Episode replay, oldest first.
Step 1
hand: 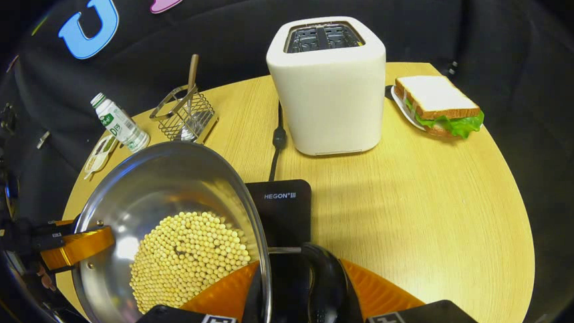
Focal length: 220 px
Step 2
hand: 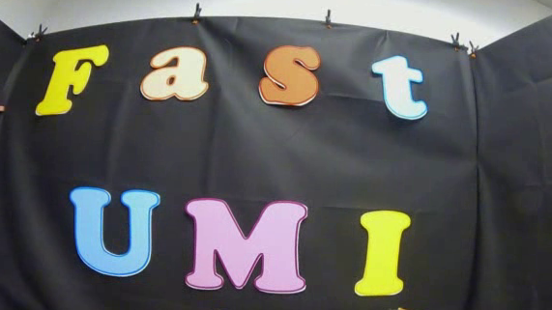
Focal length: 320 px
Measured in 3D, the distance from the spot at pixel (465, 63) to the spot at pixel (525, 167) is 24.1 inches.
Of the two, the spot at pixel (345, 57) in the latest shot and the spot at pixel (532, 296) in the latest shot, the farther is the spot at pixel (345, 57) in the latest shot.
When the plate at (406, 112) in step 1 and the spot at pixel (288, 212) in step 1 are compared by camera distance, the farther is the plate at (406, 112) in step 1.
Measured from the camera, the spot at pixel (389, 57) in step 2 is 43.8 inches away.
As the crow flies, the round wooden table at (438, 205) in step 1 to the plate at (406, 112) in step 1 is 6.6 inches.
